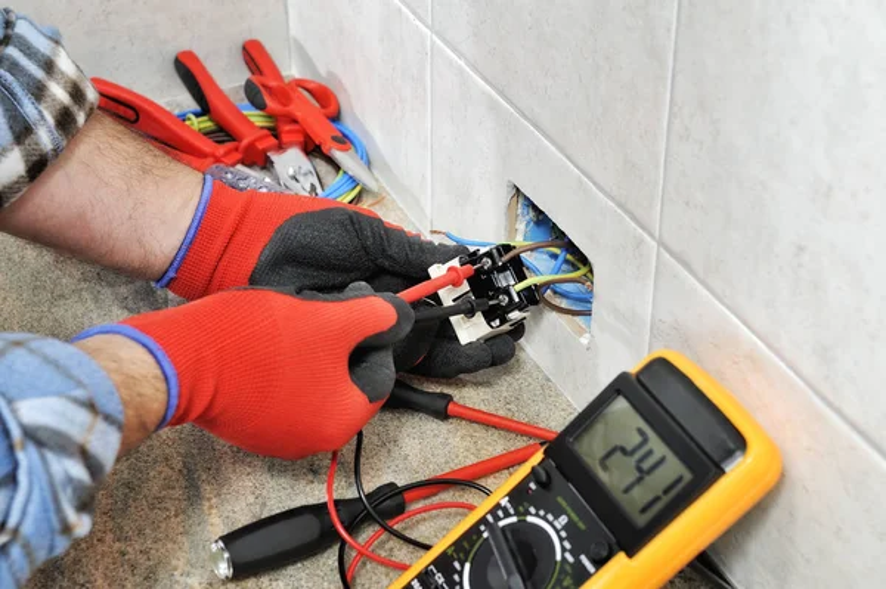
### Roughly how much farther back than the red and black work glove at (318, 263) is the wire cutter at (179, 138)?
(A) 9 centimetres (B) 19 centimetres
(B) 19 centimetres

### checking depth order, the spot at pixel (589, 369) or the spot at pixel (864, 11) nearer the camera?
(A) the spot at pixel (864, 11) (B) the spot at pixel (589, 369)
(A) the spot at pixel (864, 11)

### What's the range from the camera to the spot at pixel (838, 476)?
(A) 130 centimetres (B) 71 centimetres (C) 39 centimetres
(B) 71 centimetres

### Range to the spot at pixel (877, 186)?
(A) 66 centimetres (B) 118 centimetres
(A) 66 centimetres

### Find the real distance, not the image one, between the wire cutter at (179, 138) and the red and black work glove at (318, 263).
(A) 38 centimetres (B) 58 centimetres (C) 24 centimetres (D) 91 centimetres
(C) 24 centimetres

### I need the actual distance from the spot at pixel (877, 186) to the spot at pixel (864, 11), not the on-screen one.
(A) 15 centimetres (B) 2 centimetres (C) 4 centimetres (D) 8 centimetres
(D) 8 centimetres

